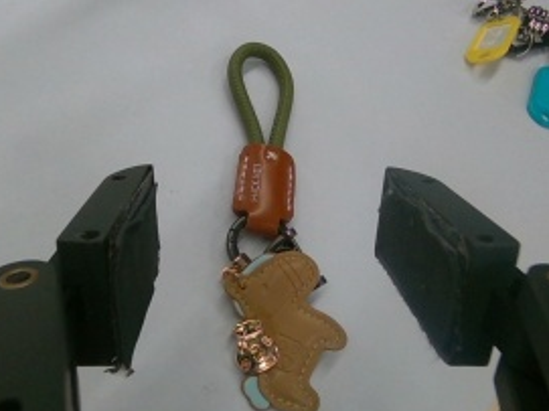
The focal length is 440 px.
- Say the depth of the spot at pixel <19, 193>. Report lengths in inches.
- about 6.7 in
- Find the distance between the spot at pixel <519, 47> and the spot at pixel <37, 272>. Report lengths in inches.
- about 11.6 in
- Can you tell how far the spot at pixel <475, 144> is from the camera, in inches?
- about 9.4 in
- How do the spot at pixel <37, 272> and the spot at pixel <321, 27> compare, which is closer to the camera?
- the spot at pixel <37, 272>
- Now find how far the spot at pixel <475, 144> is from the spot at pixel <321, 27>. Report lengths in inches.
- about 4.2 in
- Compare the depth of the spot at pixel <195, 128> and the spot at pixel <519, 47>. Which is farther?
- the spot at pixel <519, 47>
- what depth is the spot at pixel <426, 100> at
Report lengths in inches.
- about 9.7 in
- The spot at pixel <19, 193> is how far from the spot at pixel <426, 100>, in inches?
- about 8.1 in
